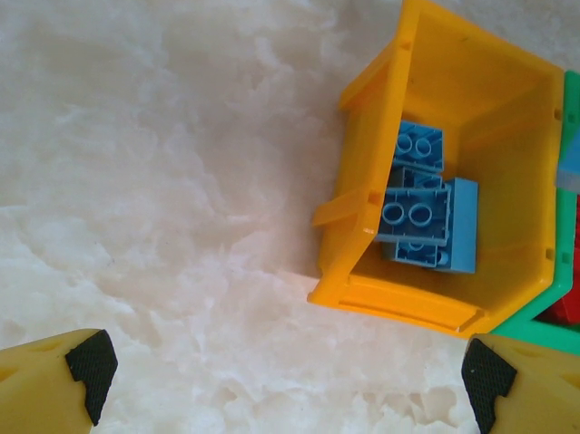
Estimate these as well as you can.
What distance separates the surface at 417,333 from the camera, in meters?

Somewhere near 0.258 meters.

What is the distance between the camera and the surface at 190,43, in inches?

Maybe 9.4 inches.

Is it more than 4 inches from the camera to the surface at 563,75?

Yes

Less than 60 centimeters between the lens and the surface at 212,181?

Yes

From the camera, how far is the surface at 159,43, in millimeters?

233 millimeters or so.

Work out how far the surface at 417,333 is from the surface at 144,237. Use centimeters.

Close to 19.9 centimeters.

